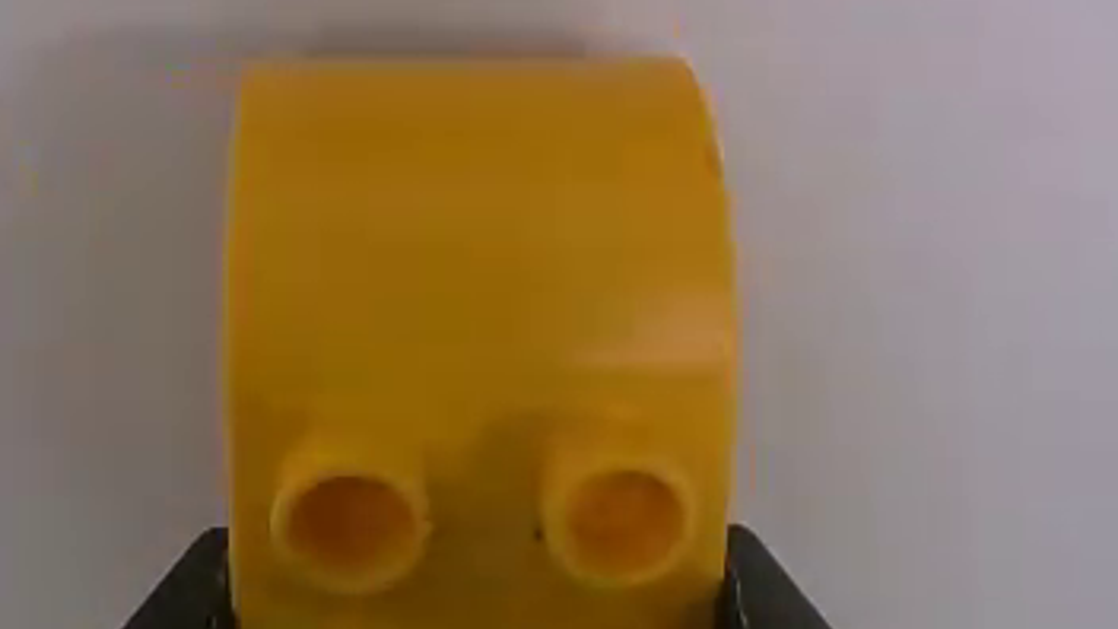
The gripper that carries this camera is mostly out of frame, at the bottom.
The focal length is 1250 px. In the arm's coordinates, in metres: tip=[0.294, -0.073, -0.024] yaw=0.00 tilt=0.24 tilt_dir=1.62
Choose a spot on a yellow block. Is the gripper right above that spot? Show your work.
Yellow block: pixel (487, 300)
Spot straight below the gripper: (452, 601)
Gap right in the image ≈ 0.003 m
Gap up in the image ≈ 0.029 m
Image right, in the arm's axes = (cos(yaw), sin(yaw)) = (cos(0.00), sin(0.00)) = (1.000, 0.000)
Image up, in the arm's axes = (-sin(yaw), cos(yaw)) = (0.000, 1.000)
Move = gap right × image right + gap up × image up = 0.003 × (1.000, 0.000) + 0.029 × (0.000, 1.000) = (0.003, 0.029) m
Goal = tip + move = (0.294, -0.073) + (0.003, 0.029) = (0.297, -0.044) m
Distance to move = √(0.003² + 0.029²) = 0.029 m
Lined up (within 0.02 m)? 0.029 ≥ 0.02, so no
